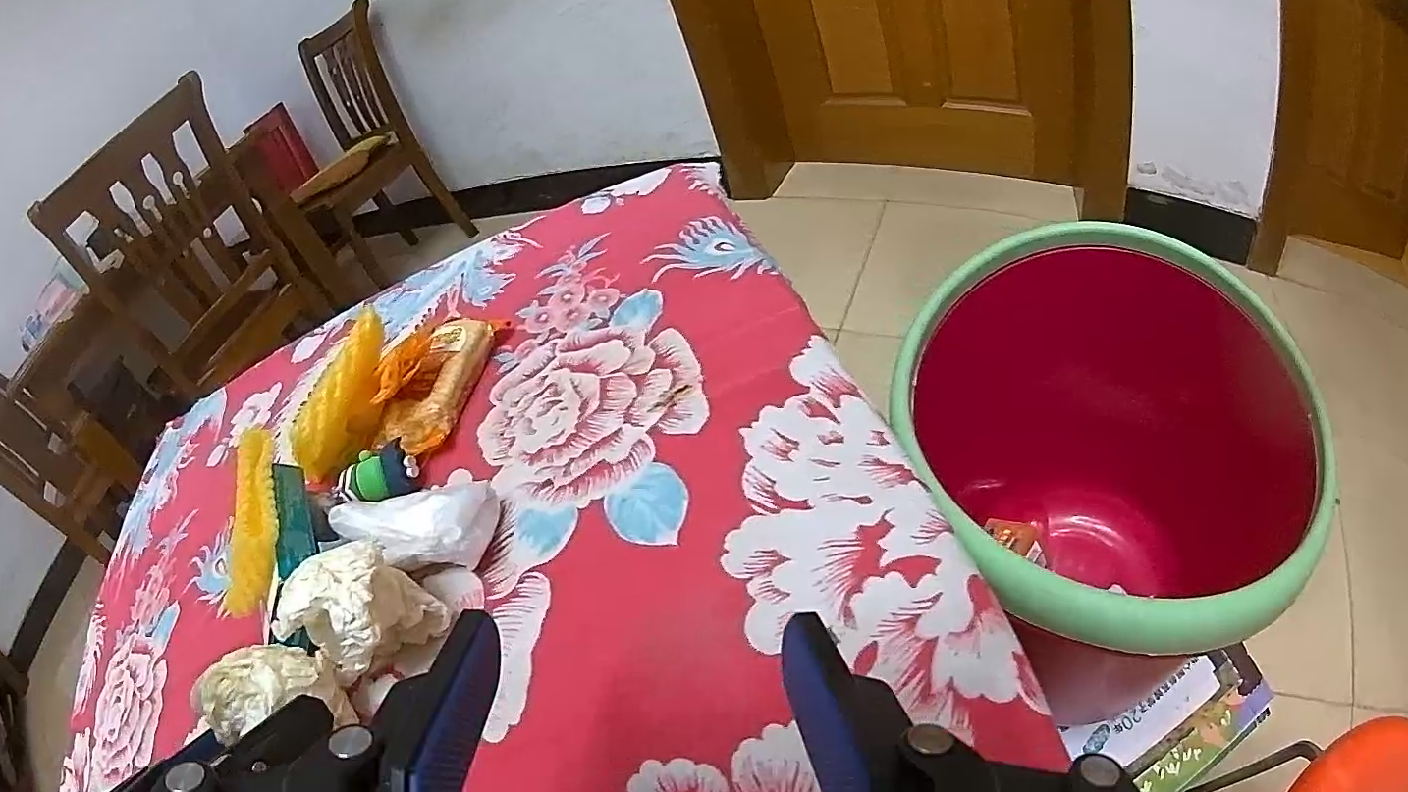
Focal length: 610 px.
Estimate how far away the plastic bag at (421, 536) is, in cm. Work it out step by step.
Physical size ≈ 3.0 cm
Opposite edges: (411, 493), (428, 566)
Size in the image = sqrt((428 - 411)^2 + (566 - 493)^2) = 75 px
Depth = focal length * physical size / size in the image = 610 * 3.0 / 75 = 24.4 cm
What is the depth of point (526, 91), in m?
1.435
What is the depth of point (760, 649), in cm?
18.0
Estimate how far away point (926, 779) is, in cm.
6.6
